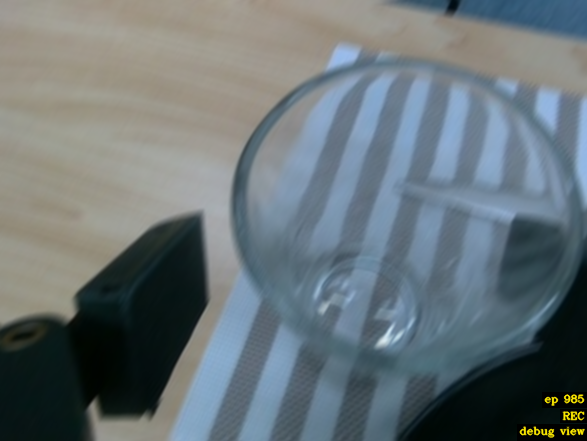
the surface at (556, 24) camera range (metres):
1.039
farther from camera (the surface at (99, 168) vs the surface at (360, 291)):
surface at (99, 168)
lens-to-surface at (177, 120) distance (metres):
0.223
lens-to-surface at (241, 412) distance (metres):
0.159
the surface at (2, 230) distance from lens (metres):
0.204
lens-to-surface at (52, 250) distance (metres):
0.197
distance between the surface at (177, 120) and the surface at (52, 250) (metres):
0.090
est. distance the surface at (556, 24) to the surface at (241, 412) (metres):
1.301
